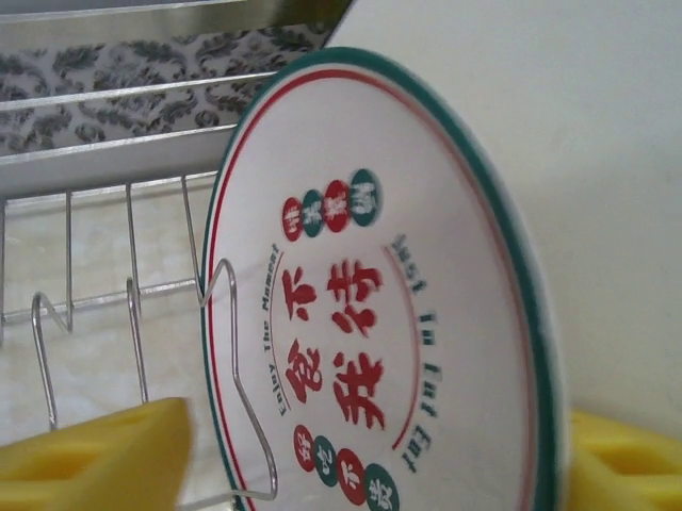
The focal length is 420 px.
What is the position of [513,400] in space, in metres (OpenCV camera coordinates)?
(0.033, 0.027, 0.079)

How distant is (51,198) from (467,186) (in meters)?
0.251

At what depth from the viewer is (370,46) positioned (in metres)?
0.140

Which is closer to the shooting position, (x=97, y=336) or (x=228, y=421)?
(x=228, y=421)

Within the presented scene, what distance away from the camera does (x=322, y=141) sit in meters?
0.132

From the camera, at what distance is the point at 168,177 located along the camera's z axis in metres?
0.250

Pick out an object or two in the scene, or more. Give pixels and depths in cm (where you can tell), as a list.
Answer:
- upright round plate (384, 267): 11.6 cm
- bent wire divider (253, 413)

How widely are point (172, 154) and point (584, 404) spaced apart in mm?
228

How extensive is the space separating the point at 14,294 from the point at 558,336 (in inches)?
10.21

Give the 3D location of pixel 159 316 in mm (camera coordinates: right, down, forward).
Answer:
(-99, 31, 227)

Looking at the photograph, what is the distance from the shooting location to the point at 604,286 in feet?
0.283

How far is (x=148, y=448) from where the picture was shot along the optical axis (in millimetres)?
75

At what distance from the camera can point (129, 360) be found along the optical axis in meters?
0.218

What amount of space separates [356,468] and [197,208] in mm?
179

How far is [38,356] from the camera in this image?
214mm

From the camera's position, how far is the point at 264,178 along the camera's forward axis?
0.541 feet

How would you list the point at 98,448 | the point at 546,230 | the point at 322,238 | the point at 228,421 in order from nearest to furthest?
the point at 98,448, the point at 546,230, the point at 322,238, the point at 228,421
